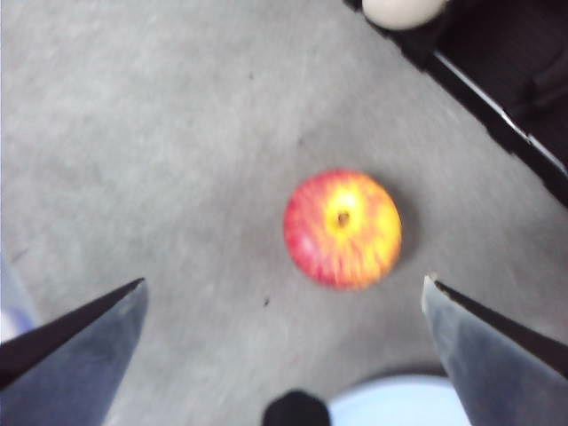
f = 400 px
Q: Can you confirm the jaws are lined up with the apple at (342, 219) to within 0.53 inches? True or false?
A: False
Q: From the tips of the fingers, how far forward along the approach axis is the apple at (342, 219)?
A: Around 3.7 inches forward.
